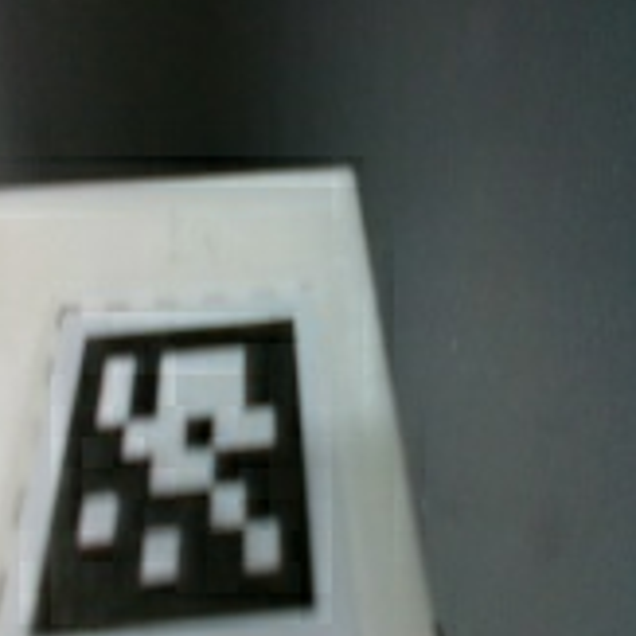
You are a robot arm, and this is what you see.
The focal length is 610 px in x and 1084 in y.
What distance separates the spot at [630, 314] from the spot at [540, 524] in m?
=> Best guess: 0.037 meters.
What's farther from the viewpoint: the spot at [493, 563] or the spot at [556, 5]?
=> The spot at [493, 563] is further.
What's the camera-distance offset of the spot at [540, 524] beyond the spot at [353, 37] in m?
=> That's about 0.038 meters.
what is distance of the spot at [610, 341] to the camera
Answer in m.
=> Its depth is about 0.140 meters.
The spot at [630, 314] is how far from the camera in m?
=> The camera is 0.138 meters from the spot at [630, 314].
